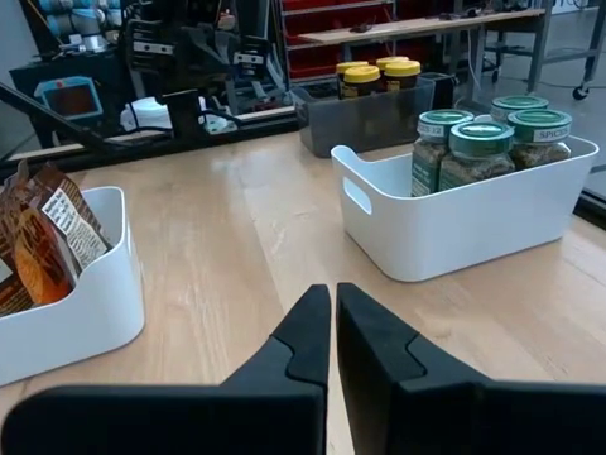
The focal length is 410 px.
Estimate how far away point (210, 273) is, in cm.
37.9
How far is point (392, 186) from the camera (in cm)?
43.3
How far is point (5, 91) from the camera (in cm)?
60.1
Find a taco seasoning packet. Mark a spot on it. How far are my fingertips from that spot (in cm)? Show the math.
Where the fingertips would meet: pixel (331, 298), depth ~ 10.9 cm
Taco seasoning packet: pixel (43, 272), depth ~ 29.8 cm
Ahead = object depth - fingertip depth = 29.8 - 10.9 = 18.9 cm
Right of the fingertips ~ -19.3 cm
Down from the fingertips ~ 1.3 cm
Straight-line distance = sqrt(ahead**2 + right**2 + down**2) = sqrt(18.9**2 + (-19.3)**2 + 1.3**2) = 27.0 cm
